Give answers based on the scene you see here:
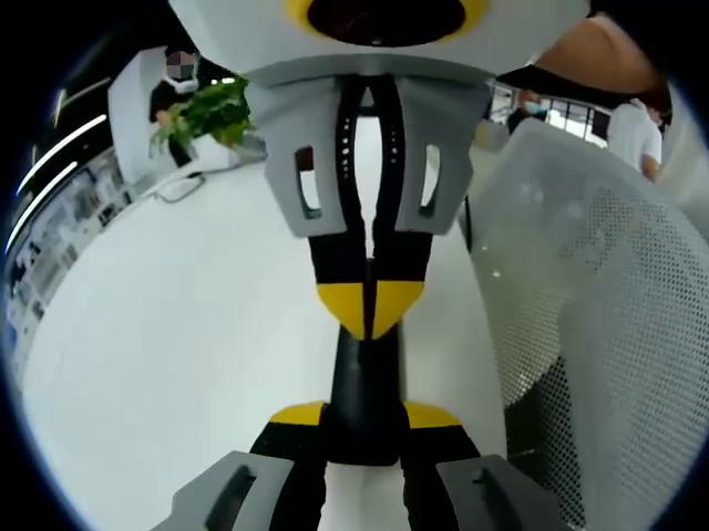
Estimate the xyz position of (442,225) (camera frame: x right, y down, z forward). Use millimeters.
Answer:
(30, -24, 88)

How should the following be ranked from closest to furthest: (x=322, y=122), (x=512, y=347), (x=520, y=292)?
(x=322, y=122)
(x=512, y=347)
(x=520, y=292)

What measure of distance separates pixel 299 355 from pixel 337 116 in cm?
14.0

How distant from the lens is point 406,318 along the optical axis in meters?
0.169

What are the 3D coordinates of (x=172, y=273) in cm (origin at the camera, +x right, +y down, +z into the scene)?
(-24.0, -1.5, 21.6)

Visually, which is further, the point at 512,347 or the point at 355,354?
the point at 512,347

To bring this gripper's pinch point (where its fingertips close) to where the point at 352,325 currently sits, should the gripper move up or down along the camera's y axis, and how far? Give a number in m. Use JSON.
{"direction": "up", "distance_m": 0.029}

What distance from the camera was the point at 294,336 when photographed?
0.160 m

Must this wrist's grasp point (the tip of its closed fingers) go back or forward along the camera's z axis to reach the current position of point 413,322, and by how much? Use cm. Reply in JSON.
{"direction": "forward", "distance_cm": 4.2}

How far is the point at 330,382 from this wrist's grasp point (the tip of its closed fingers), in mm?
25

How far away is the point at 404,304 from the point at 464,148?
0.074 metres

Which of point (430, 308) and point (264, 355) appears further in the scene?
point (430, 308)

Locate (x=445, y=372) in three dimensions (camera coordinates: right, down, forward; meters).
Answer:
(0.051, 0.055, 0.137)

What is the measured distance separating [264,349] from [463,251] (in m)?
0.201

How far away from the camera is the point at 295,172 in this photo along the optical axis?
0.074 m

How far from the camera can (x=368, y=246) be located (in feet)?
0.754

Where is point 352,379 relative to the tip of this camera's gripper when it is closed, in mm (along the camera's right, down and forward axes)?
(-5, 3, 1)

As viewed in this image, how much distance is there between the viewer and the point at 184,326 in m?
0.163

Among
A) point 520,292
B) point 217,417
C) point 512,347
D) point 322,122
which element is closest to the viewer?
point 322,122

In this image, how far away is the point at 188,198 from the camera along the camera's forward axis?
1.326 ft

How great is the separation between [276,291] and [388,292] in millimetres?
123

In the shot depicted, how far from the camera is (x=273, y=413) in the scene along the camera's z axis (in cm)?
12.0

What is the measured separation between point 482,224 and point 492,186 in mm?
49

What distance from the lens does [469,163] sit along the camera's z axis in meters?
0.074

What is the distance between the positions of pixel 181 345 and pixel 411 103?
0.737ft

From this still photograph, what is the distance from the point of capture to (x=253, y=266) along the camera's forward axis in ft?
0.710
